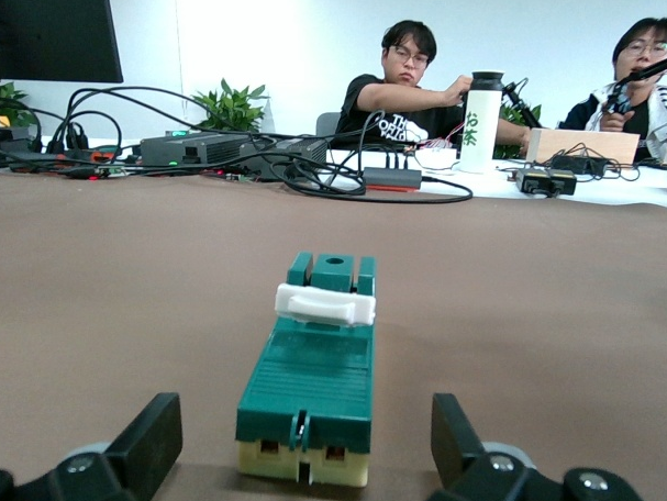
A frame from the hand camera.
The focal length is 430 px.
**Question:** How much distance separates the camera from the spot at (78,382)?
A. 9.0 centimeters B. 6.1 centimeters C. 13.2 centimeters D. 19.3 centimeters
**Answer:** D

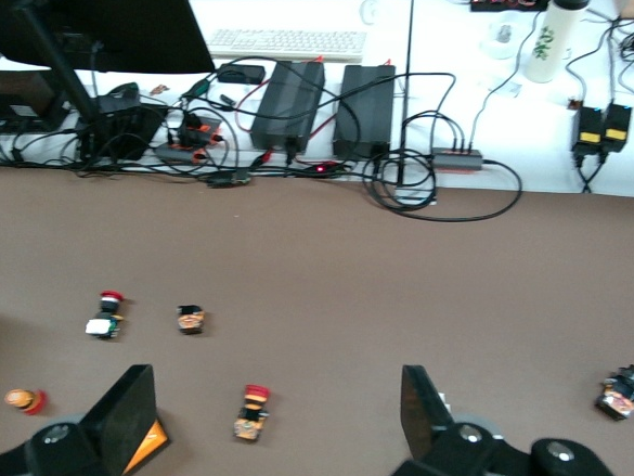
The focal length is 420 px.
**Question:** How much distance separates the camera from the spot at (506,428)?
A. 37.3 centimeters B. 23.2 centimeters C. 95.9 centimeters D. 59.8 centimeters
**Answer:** D

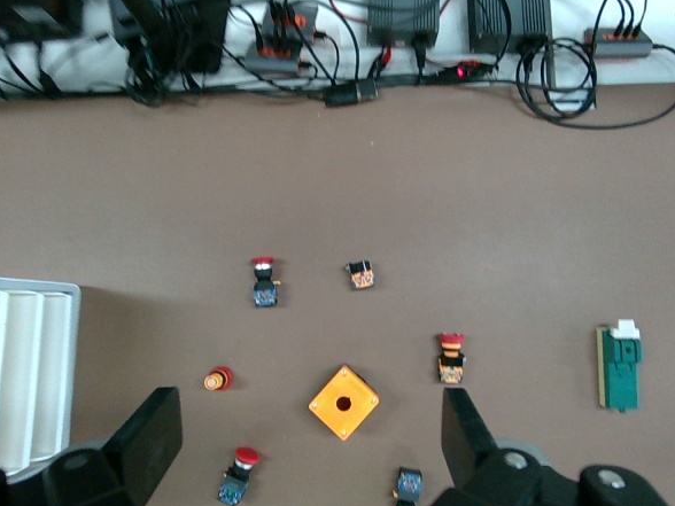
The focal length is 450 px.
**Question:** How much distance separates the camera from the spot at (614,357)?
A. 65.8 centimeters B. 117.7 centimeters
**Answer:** A

